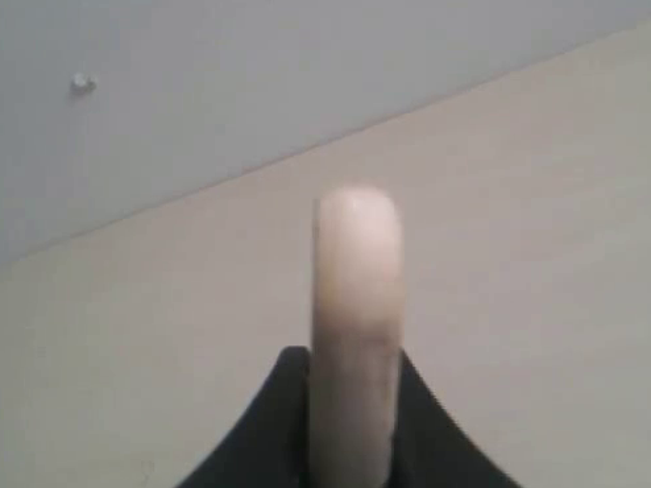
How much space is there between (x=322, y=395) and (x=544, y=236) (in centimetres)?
27.9

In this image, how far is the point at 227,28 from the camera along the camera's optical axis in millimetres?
475

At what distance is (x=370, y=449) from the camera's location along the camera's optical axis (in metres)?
0.085

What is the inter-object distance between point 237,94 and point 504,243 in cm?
26.0

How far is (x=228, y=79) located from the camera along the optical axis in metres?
0.503

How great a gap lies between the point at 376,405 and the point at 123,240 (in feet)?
1.714

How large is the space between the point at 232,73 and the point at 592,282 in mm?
316

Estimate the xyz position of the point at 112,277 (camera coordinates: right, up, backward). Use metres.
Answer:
(-0.170, -0.027, -0.528)

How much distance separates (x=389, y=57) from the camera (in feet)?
1.565

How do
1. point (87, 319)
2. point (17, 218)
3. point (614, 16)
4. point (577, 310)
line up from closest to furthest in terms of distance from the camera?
1. point (577, 310)
2. point (614, 16)
3. point (87, 319)
4. point (17, 218)

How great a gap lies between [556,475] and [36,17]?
18.21 inches

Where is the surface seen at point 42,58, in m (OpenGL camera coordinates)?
(-0.220, 0.144, -0.508)

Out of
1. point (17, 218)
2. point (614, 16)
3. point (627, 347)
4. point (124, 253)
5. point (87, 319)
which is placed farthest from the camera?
point (17, 218)

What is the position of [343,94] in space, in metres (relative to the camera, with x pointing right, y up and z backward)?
(0.014, 0.116, -0.500)

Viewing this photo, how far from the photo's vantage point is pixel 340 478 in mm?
85

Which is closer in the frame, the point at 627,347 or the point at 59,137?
the point at 627,347

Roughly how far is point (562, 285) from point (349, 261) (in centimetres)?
25.4

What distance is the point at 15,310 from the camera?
56.7 centimetres

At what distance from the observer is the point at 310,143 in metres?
0.533

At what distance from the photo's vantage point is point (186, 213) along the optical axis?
557 mm

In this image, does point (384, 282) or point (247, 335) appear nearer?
point (384, 282)

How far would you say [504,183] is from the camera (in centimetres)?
38.5

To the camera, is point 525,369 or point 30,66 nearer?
point 525,369
